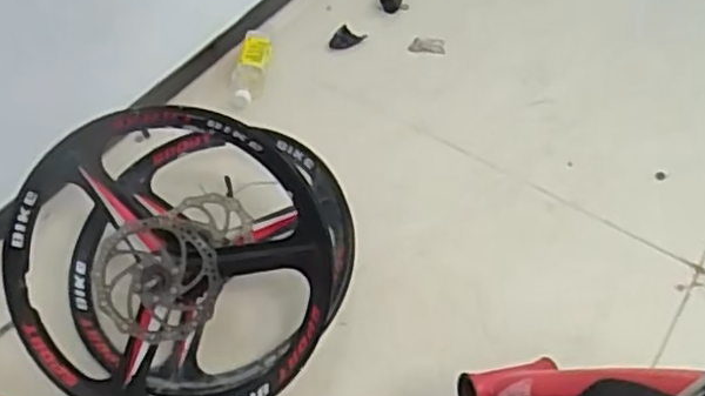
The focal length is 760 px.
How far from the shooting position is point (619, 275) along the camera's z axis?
1159mm

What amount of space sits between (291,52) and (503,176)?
18.63 inches

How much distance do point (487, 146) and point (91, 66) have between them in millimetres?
686

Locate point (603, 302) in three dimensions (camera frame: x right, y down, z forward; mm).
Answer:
(372, 155, 1122)

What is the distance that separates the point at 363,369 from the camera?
1.075m

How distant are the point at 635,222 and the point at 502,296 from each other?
0.924ft

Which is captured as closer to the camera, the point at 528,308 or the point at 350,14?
the point at 528,308

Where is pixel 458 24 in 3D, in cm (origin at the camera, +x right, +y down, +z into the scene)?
(21.2, -34.6, 149.7)

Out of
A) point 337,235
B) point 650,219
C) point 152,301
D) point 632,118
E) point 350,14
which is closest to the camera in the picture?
point 152,301

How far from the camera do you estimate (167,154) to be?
3.956ft

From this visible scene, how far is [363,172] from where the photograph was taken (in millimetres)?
1302

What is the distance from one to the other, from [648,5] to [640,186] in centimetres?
52.4

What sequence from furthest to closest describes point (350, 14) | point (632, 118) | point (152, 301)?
point (350, 14) → point (632, 118) → point (152, 301)

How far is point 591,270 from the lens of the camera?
1.160 meters

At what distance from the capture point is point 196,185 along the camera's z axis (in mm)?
1214

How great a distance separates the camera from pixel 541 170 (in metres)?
1.291

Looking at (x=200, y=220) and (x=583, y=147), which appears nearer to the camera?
(x=200, y=220)

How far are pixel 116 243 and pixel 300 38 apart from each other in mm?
678

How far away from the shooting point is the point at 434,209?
4.050 ft

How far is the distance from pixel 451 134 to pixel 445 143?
0.023 metres

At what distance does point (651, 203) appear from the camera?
4.080 ft

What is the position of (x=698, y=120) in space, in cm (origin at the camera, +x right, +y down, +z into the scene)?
(62.0, -13.9, 133.9)

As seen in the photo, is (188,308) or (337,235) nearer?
(188,308)
